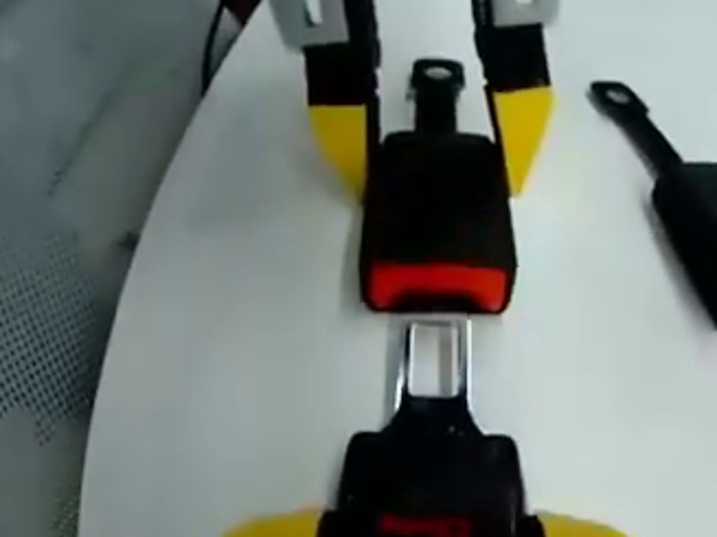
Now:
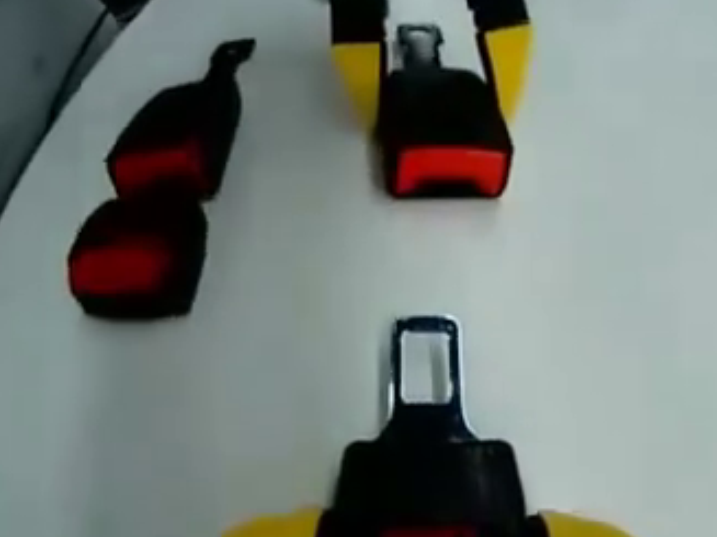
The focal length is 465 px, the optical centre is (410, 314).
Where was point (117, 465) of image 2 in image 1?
out of view
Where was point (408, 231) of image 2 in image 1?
[706, 360]
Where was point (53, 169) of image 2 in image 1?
[199, 216]
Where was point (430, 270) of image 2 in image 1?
out of view
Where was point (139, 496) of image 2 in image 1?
out of view
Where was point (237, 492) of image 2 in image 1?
out of view
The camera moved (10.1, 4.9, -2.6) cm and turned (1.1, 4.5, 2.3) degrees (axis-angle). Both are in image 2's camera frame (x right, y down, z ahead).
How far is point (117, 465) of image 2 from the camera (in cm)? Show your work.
Match in image 1: out of view, so can't triangulate
Estimated depth ≈ 13.0 cm
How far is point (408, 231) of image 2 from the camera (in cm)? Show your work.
Match in image 1: (706, 360)
Lens distortion: too large to triangulate
Estimated depth ≈ 18.3 cm
